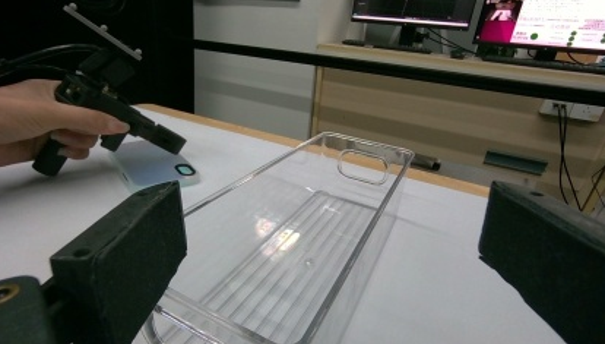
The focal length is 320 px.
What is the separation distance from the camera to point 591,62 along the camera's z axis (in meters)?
1.38

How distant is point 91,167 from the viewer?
1.253 ft

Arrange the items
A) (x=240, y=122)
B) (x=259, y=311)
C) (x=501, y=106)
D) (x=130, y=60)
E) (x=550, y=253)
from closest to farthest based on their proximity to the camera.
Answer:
(x=550, y=253), (x=259, y=311), (x=130, y=60), (x=501, y=106), (x=240, y=122)

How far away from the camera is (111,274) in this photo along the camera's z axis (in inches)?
2.38

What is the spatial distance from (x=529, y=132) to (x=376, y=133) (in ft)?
2.00

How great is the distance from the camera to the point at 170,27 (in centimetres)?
147.4

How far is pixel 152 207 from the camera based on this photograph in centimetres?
7.6

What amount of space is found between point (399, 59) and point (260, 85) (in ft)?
2.35

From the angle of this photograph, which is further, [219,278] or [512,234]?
[219,278]

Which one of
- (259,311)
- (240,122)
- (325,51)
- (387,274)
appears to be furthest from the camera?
(240,122)

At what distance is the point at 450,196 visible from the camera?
0.39 m

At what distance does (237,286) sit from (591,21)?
1759 millimetres

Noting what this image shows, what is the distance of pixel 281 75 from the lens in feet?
5.28

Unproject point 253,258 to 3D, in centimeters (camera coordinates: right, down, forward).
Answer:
(-3.9, 6.9, 25.4)

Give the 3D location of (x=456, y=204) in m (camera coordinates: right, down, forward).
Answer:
(0.183, 0.038, 0.375)

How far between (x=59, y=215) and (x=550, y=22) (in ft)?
5.95

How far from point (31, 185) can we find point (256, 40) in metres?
1.43

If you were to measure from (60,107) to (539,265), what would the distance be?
372mm

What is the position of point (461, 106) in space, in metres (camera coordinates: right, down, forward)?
(0.657, -0.273, 1.308)

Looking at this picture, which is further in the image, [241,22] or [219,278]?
[241,22]

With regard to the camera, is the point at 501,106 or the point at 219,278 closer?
the point at 219,278

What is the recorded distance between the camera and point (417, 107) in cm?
139.0

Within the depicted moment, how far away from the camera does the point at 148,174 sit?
35.6cm
